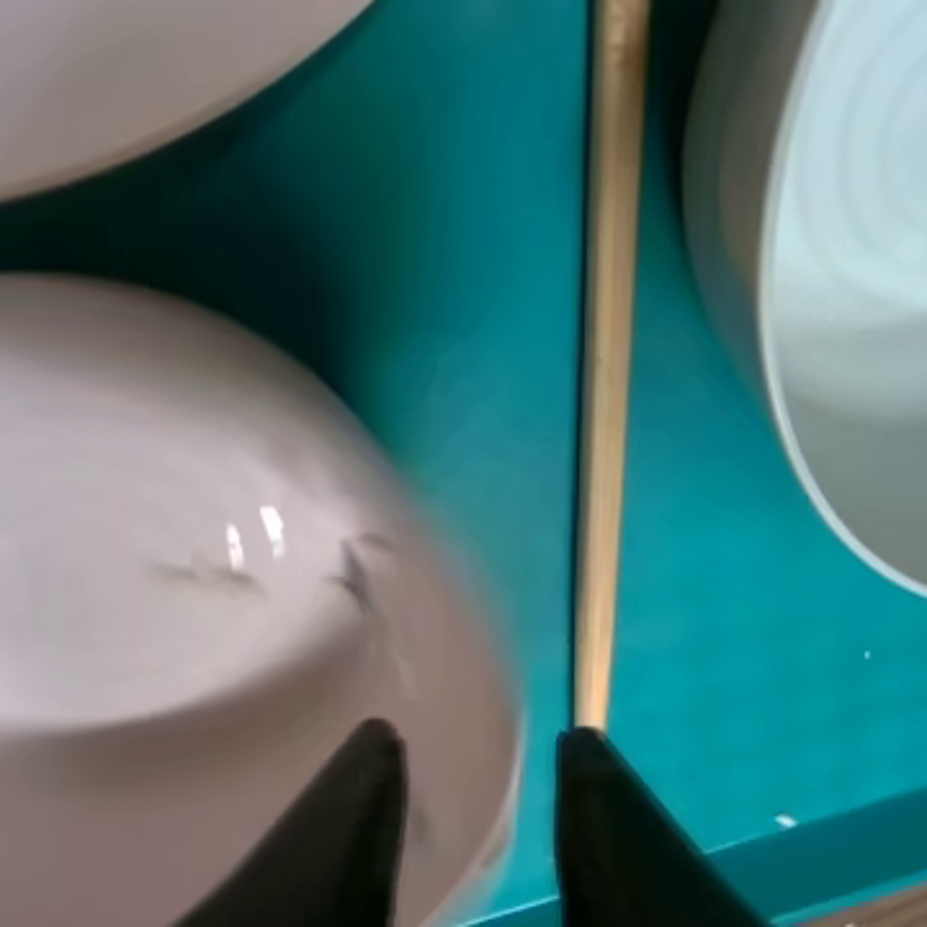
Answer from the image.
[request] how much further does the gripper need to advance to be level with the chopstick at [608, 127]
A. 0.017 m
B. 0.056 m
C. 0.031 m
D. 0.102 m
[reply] B
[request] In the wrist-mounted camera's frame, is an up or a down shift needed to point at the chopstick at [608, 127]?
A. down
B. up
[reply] B
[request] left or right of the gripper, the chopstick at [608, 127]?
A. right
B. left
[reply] A
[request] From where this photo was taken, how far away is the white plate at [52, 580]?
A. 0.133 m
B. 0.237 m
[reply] A
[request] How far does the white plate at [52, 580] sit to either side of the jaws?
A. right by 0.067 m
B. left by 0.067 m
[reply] B
